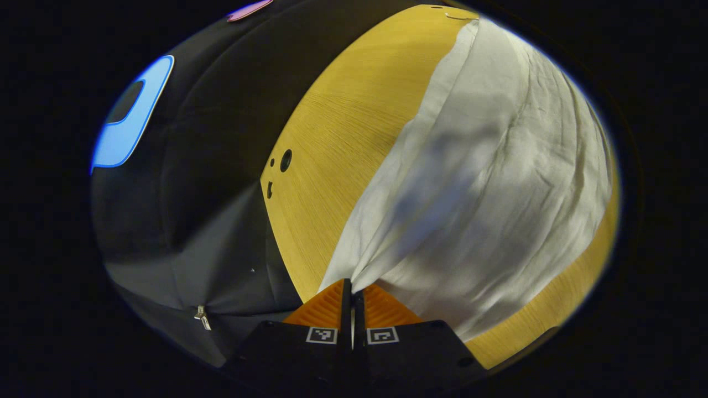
The surface at (311, 315) further away than the yellow wood-grain table at pixel (343, 144)?
=> No.
What is the depth value of the surface at (392, 113)?
=> 17.3 cm.
Range to the surface at (369, 78)?
=> 20.7 cm.
Is the surface at (379, 237) nearer to the camera than the surface at (313, 213), or the other way round?
=> The surface at (379, 237).
ok so the surface at (322, 192) and the surface at (381, 217), which one is further away from the camera in this shot
=> The surface at (322, 192).
What's the length of the vector from the yellow wood-grain table at pixel (343, 144) to the surface at (322, 192)?
=> 8.0 cm.
